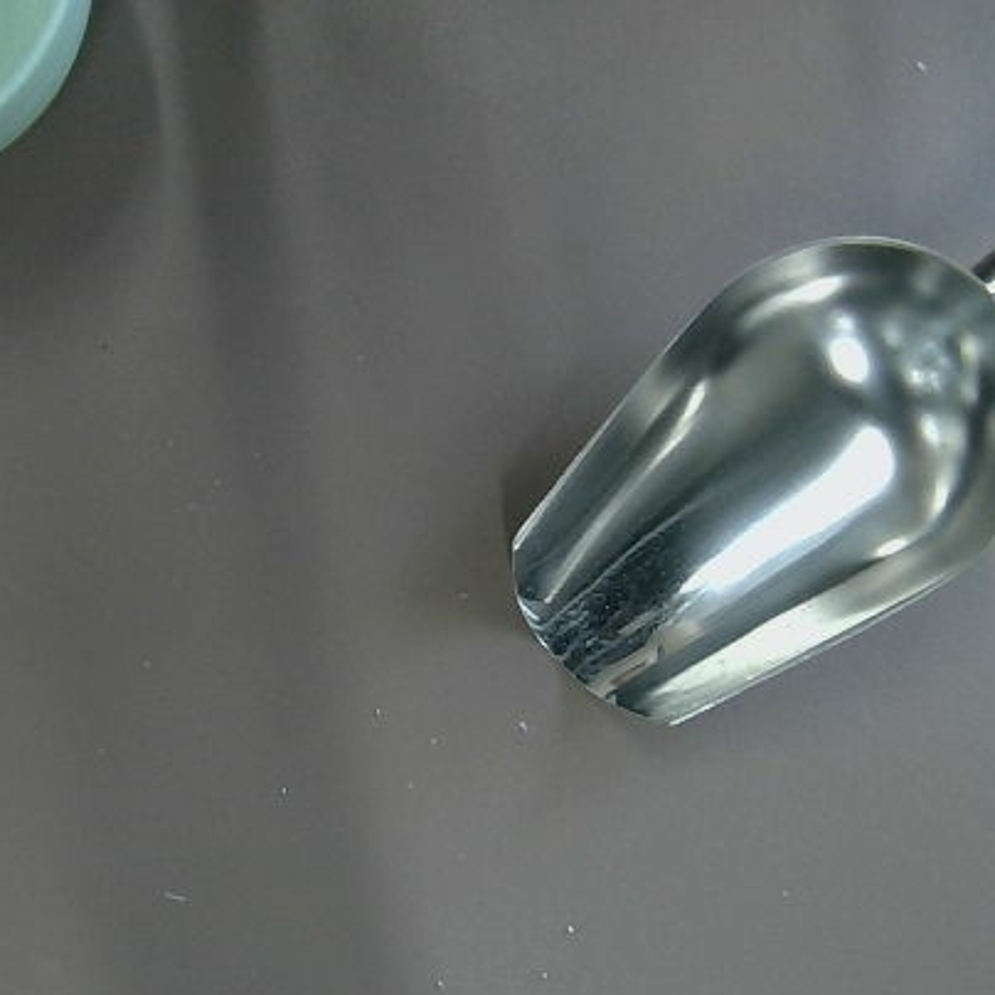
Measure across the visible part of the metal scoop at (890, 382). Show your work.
Real size ≈ 9.1 cm
Opposite edges: (812, 245), (984, 546)
Size in pixels = √((984 - 812)² + (546 - 245)²) = 347 px
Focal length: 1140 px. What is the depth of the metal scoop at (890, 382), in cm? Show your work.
Depth = focal length · real size / size in pixels = 1140 · 9.1 / 347 = 29.9 cm
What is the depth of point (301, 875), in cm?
34.3
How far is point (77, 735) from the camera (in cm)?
34.5
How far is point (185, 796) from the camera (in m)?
0.344
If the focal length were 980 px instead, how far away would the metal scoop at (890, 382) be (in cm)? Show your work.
Depth = focal length · real size / size in pixels = 980 · 9.1 / 347 = 25.7 cm
